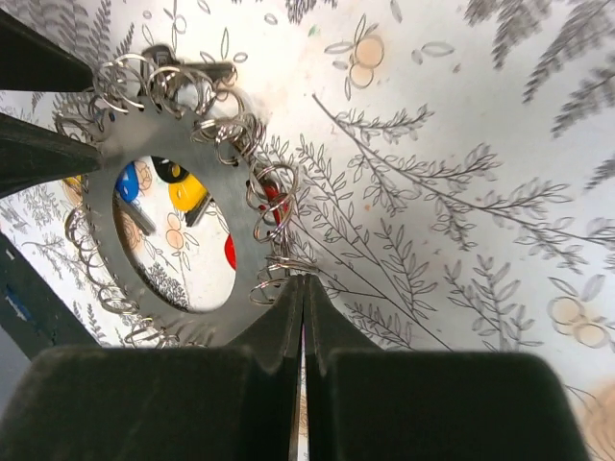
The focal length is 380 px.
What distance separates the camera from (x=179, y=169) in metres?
0.17

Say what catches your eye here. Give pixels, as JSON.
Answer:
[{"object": "small split ring", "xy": [274, 274]}]

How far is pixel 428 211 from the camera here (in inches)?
5.17

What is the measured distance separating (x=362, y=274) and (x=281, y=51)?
91 mm

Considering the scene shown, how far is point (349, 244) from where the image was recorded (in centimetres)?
15.0

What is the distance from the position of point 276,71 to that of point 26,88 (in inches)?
5.23

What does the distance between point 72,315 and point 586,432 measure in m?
0.32

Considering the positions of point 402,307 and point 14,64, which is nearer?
point 402,307

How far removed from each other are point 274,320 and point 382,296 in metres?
0.07

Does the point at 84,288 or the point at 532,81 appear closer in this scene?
the point at 532,81

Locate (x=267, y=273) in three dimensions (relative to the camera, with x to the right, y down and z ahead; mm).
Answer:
(-18, 17, 170)

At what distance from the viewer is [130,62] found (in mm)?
178

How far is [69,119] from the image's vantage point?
0.21 m

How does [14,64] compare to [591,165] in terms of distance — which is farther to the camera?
[14,64]

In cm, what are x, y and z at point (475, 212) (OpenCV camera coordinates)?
(5.5, -0.7, 12.4)

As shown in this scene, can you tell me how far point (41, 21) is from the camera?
201 millimetres

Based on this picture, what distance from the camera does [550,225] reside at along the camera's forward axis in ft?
0.38

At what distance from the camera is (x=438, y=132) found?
122 millimetres
